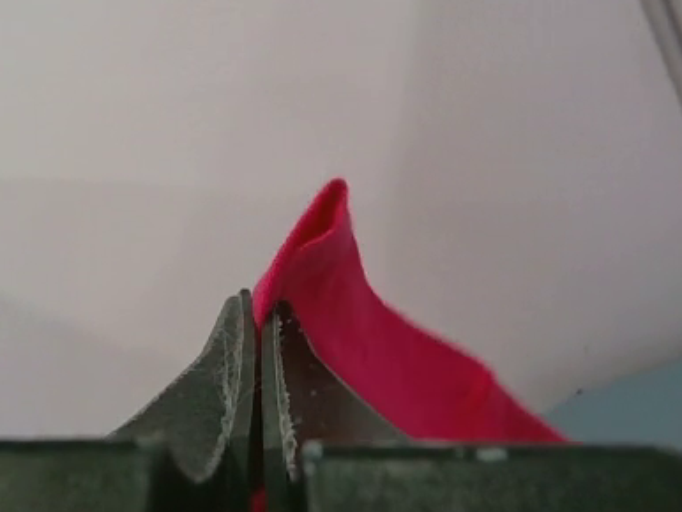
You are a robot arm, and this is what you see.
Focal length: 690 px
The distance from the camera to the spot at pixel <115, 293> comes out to 0.916 m.
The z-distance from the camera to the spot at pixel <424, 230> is 0.883 m.
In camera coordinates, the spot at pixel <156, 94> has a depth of 0.799 m.
